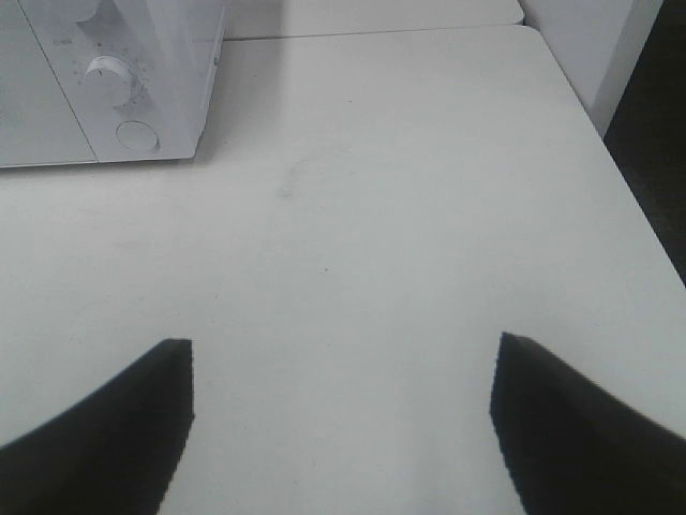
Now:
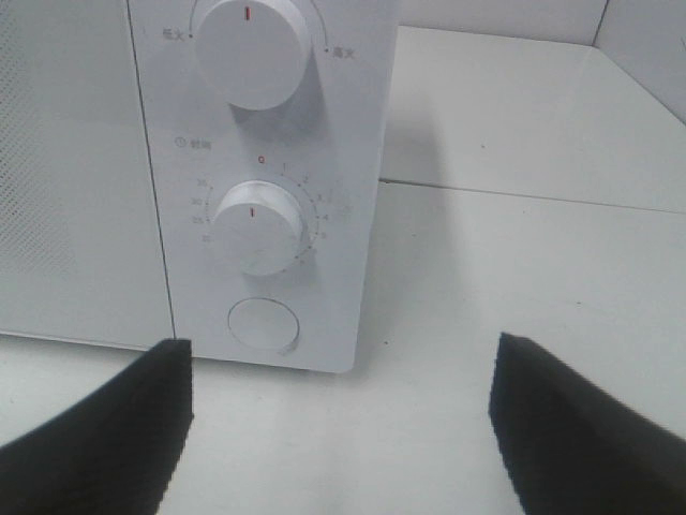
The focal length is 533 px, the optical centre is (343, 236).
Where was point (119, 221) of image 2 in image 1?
[40, 90]
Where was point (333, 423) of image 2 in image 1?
[191, 184]
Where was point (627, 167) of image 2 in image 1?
out of view
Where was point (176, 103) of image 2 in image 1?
[47, 22]
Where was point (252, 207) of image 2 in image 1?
[99, 70]
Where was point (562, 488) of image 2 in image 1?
on the gripper
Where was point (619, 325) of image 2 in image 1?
[372, 111]
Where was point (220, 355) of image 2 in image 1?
[121, 159]
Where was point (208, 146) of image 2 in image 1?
[70, 42]
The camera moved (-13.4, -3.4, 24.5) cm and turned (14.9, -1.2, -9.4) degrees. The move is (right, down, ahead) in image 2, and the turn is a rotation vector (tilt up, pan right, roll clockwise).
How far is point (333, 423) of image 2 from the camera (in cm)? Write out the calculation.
Match in image 1: (191, 184)
Lens distortion: small
Without the rotation = (191, 184) rotated by (-14.9, 1.2, 9.4) degrees = (202, 299)
Shift in x = 202 − 333 = -131 px
Pixels from centre = 202 − 343 = -141 px
Depth = (focal length × move right − pixels from centre × move ahead) / shift = (533 × (-13.4) − (-141) × 24.5) / (-131) = (-7142.2 − (-3454.5)) / (-131) = -3687.7 / (-131) = 28.2 cm
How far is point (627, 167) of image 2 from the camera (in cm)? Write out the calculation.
Match in image 1: out of view, so can't triangulate
Depth ≈ 58.4 cm
